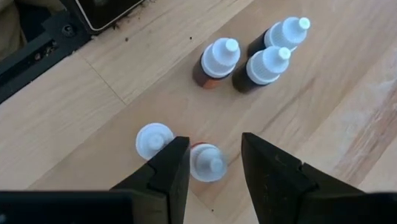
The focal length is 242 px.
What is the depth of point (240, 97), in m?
0.155
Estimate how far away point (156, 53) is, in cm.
15.0
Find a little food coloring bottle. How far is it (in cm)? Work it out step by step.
Pixel: (215, 60)
Edge pixels: (204, 50), (229, 74)
Apparent size = √((229 − 204)² + (74 − 50)²) = 35 px
Physical size ≈ 1.8 cm
Depth = focal length × physical size ÷ apparent size = 242 × 1.8 ÷ 35 = 12.4 cm
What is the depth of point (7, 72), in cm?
13.5
